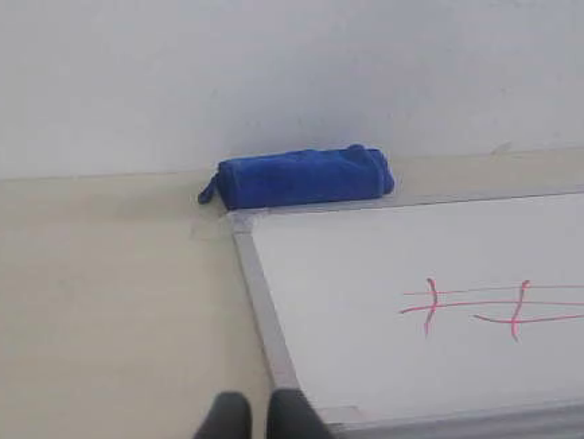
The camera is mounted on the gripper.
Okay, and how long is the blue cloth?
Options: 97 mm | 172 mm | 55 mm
172 mm

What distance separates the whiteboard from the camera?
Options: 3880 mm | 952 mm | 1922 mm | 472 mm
472 mm

